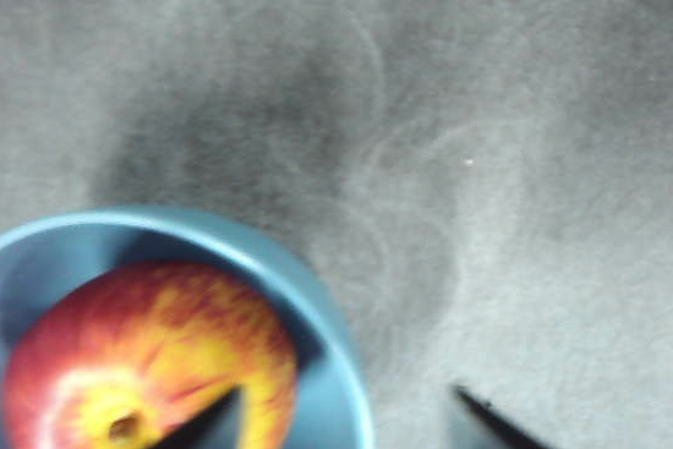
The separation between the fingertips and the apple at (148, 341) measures 5 centimeters.
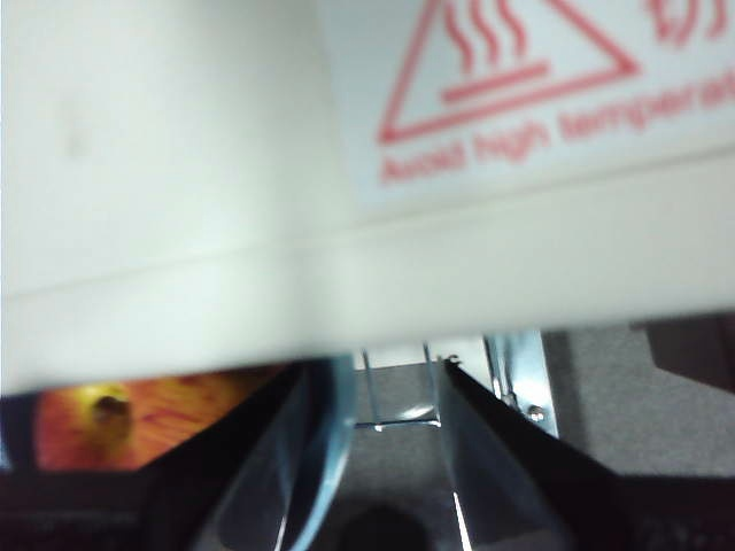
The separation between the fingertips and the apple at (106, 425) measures 7 centimeters.
